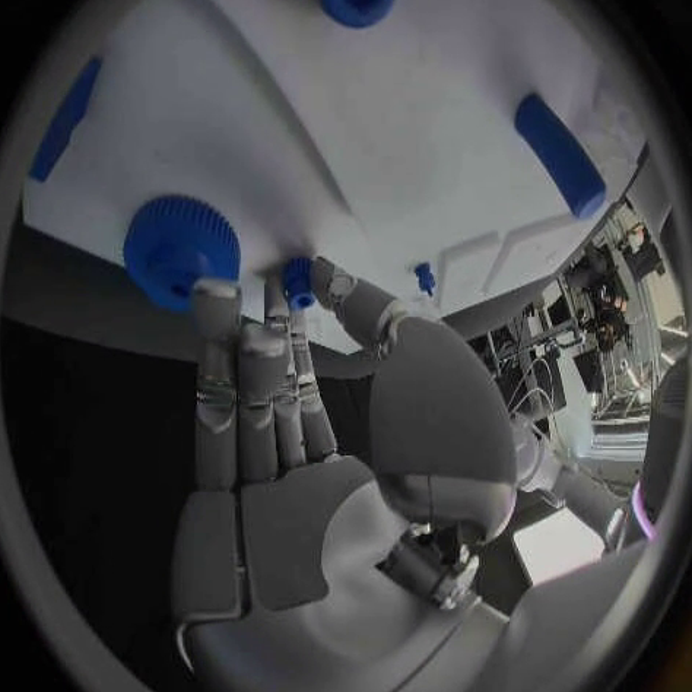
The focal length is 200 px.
> Along the optical axis, what's the offset from the spot at (x=451, y=219) to the spot at (x=498, y=264)? A rough figure will do.
5 centimetres
> Is the blue gear at (x=178, y=248) out past 10 centimetres from the camera?
nope
> Tell me how far into the scene the spot at (x=317, y=327) sits, measured from the camera. A rough figure will do.
21 centimetres
